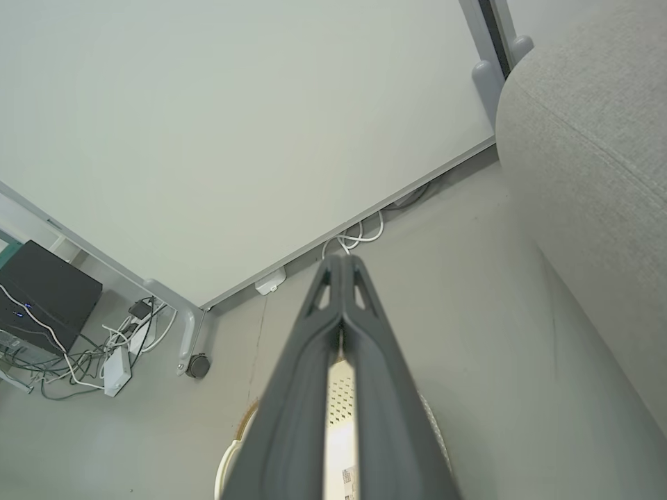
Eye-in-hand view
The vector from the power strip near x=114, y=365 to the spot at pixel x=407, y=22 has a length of 1.399 meters.
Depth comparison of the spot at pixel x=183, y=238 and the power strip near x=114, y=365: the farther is the power strip near x=114, y=365.
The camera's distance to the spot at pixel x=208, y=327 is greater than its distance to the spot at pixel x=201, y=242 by 0.209 meters.
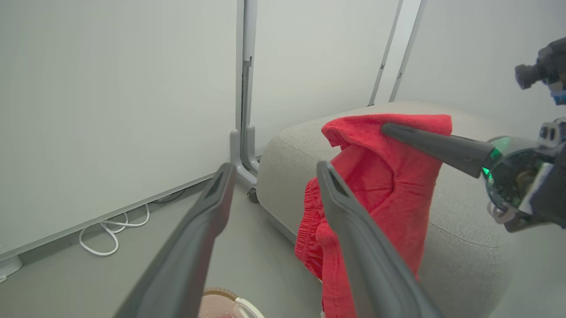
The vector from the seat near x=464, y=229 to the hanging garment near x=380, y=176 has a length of 0.250 meters.
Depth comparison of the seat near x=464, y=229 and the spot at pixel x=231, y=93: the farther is the spot at pixel x=231, y=93.
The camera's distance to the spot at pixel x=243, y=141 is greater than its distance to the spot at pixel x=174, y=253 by 0.842 meters.
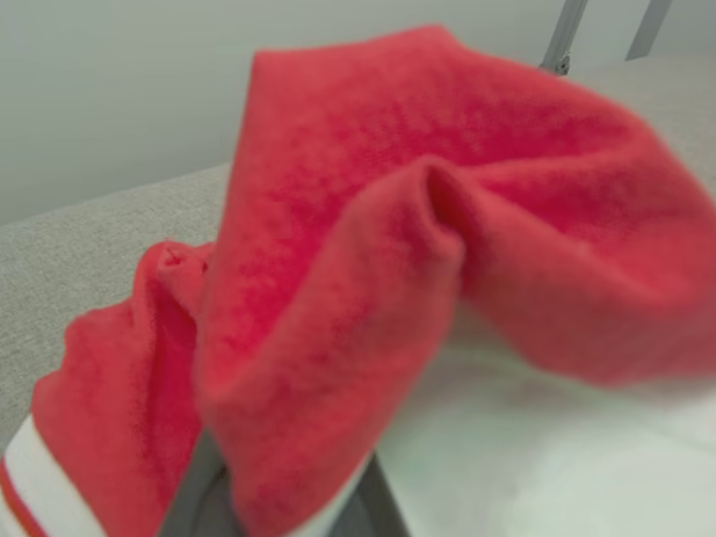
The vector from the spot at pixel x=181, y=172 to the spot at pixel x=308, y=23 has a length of 0.232 meters.
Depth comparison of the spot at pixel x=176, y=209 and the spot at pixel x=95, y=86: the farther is the spot at pixel x=95, y=86.
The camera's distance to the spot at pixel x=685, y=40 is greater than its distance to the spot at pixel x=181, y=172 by 0.256 meters.
